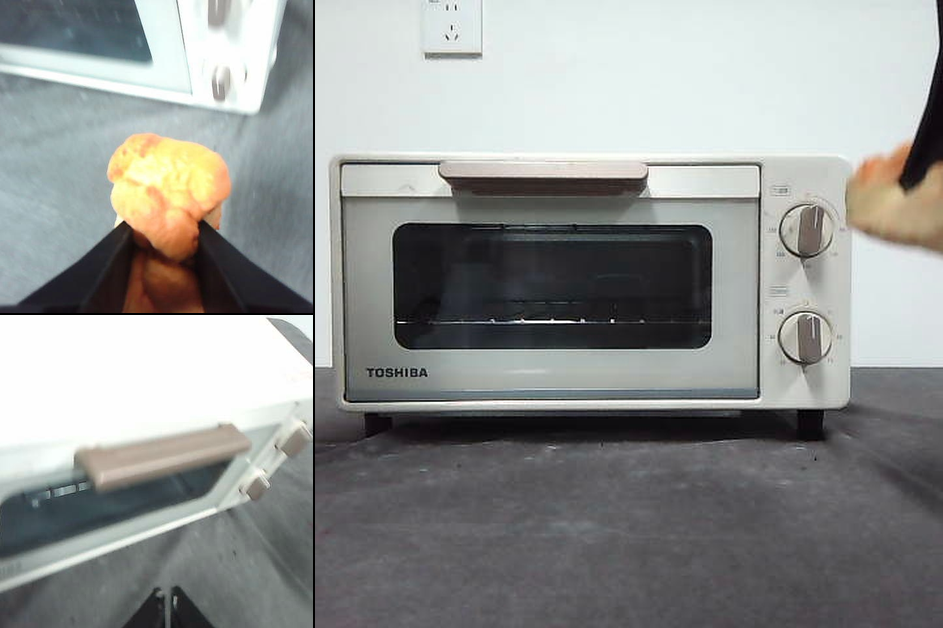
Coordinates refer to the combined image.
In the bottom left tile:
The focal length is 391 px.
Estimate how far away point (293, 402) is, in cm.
34.5
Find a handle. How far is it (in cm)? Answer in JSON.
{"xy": [162, 457], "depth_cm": 25.5}
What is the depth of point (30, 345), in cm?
25.0
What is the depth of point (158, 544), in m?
0.457
